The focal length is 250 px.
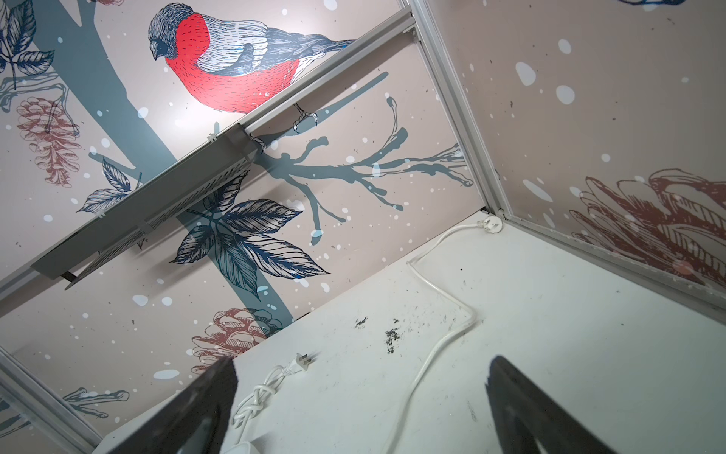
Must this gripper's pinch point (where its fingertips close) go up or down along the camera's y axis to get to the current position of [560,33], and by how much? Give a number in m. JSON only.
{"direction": "up", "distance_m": 0.234}

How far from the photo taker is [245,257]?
0.626m

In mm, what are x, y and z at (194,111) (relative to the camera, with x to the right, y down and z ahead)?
(-358, -224, 544)

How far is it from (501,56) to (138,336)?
953mm

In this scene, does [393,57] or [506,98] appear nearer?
[506,98]

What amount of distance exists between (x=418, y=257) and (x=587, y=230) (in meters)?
0.290

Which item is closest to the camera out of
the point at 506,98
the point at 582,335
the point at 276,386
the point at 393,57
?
the point at 582,335

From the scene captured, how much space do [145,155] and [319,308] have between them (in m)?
0.504

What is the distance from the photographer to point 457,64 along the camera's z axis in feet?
1.583

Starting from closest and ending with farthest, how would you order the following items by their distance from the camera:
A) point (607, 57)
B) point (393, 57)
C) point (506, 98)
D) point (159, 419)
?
point (159, 419) → point (607, 57) → point (506, 98) → point (393, 57)

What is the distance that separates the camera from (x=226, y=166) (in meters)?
0.426

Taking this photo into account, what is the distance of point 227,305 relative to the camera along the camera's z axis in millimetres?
648

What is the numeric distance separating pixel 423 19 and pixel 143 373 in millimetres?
1023

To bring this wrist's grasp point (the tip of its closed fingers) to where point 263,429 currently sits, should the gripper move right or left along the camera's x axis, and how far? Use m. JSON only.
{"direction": "left", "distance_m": 0.151}

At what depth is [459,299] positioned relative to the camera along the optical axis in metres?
0.397

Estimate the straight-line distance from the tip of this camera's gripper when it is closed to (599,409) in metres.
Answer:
0.248

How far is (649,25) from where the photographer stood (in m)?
0.197

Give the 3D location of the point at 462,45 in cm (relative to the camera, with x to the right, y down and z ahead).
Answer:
(17.2, -28.4, 43.6)

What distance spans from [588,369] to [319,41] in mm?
632

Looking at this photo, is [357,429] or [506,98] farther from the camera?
[506,98]

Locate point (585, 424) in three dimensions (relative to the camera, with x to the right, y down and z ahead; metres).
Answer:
(0.182, 0.154, 0.207)

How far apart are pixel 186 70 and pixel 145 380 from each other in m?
0.729

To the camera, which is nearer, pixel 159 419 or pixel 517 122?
pixel 159 419

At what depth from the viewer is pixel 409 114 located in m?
0.568

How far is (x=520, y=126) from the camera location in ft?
1.323

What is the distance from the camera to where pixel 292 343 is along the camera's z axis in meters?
0.555

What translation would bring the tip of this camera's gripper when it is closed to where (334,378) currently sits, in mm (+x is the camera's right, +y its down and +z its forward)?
(-43, 179, 307)
